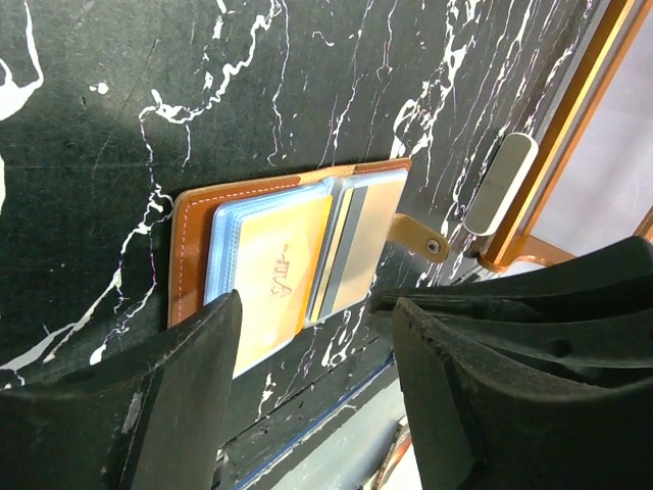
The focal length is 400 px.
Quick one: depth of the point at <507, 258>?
Approximately 56.1 centimetres

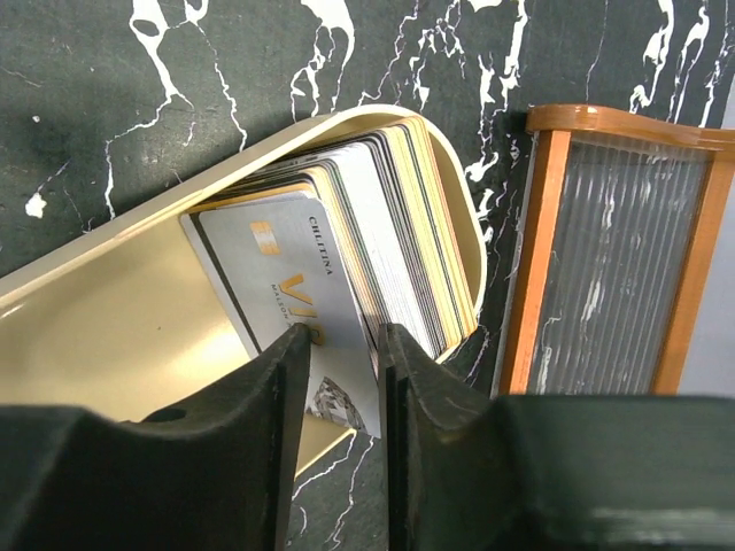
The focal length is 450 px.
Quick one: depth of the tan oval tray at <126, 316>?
Approximately 15.5 centimetres

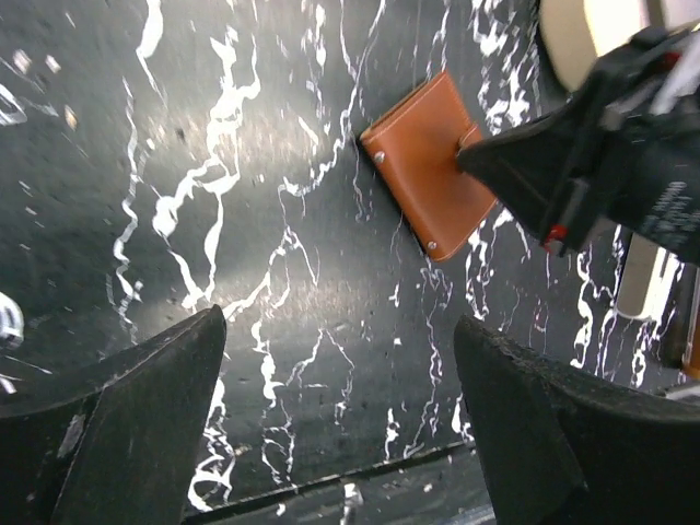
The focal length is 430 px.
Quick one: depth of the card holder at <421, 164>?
Approximately 27.8 centimetres

